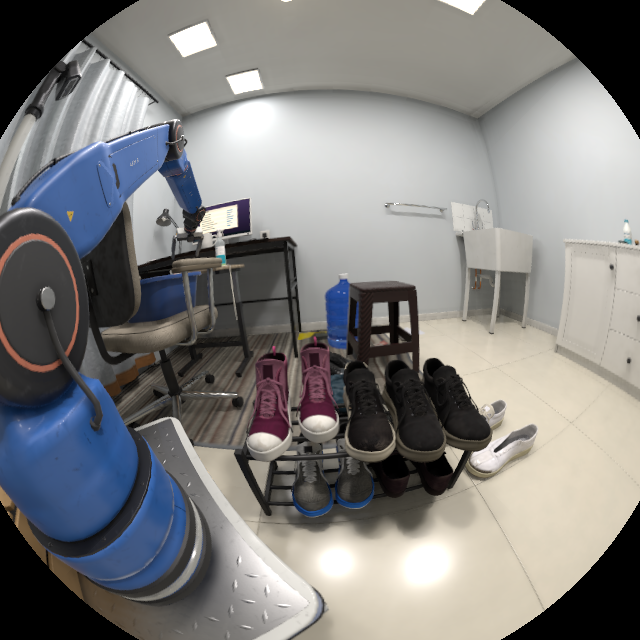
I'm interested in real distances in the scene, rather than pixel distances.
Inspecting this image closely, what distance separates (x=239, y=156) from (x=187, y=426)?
209.1 centimetres

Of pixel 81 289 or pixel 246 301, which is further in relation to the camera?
pixel 246 301

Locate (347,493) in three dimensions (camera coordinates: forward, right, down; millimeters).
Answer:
(394, 63, 395)

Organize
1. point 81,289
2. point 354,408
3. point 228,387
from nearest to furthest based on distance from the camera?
1. point 81,289
2. point 354,408
3. point 228,387

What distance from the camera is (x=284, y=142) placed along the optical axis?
151.8cm

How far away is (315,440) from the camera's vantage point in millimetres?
379

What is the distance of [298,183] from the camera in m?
1.64

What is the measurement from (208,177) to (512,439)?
2.64m

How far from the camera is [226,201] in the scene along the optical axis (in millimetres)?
1643

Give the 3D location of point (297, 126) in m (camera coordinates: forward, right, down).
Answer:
(1.474, -0.206, -1.769)

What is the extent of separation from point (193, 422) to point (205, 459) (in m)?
0.24

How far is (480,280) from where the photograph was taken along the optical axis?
1853 millimetres

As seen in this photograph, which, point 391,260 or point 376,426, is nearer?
point 376,426

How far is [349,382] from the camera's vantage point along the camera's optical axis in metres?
0.45

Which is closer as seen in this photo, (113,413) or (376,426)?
(113,413)

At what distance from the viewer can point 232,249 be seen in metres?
1.19

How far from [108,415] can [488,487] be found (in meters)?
0.81

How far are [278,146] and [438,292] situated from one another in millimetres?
2022

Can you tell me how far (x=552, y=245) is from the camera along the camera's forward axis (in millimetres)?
1089

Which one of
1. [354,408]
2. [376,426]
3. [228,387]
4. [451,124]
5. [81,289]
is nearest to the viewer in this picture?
[81,289]

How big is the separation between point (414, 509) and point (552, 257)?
7.265ft

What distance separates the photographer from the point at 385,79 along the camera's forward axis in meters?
1.13

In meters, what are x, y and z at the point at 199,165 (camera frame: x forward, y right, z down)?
(1.521, -1.142, -1.464)
